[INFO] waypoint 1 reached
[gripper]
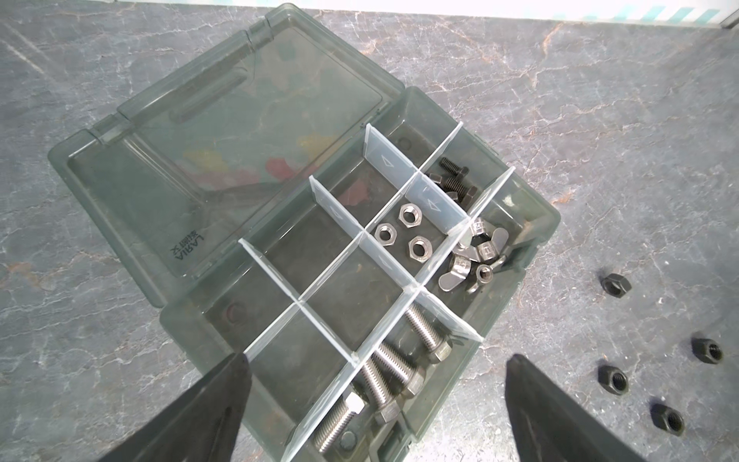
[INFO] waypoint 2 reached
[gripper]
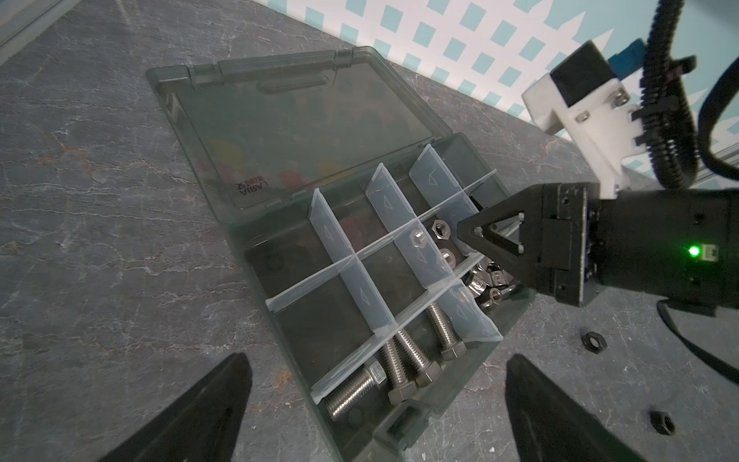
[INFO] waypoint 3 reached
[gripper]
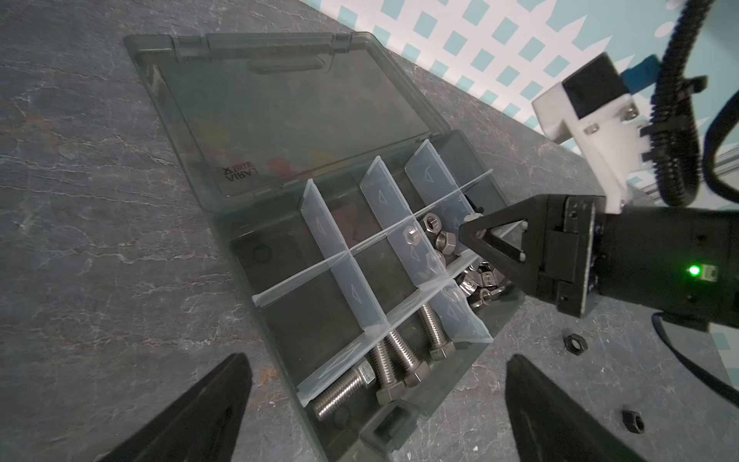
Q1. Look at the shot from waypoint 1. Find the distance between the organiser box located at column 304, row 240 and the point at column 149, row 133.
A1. 19.8 centimeters

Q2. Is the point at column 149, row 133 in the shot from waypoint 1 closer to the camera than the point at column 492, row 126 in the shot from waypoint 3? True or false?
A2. true

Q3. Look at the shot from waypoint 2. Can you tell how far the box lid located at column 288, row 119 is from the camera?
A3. 31.3 centimeters

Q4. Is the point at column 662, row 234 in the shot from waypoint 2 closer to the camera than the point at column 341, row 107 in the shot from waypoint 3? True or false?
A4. true

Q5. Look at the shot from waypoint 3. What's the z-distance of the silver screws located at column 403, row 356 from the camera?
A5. 22.8 centimeters

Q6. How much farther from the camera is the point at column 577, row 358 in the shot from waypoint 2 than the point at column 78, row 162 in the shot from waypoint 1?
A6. 6.1 centimeters

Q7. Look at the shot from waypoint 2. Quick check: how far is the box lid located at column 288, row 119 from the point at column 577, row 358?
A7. 44.5 centimeters

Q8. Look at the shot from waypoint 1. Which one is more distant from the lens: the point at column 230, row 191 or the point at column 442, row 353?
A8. the point at column 230, row 191

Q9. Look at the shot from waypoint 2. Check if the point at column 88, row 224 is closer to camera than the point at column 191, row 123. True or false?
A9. true

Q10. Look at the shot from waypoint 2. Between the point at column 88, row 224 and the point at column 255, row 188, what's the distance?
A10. 12.7 centimeters

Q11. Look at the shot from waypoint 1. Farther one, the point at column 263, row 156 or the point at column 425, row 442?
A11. the point at column 263, row 156

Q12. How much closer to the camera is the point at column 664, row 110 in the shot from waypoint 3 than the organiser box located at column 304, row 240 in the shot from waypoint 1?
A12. 12.7 centimeters

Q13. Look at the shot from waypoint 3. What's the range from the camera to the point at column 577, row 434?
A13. 6.2 centimeters

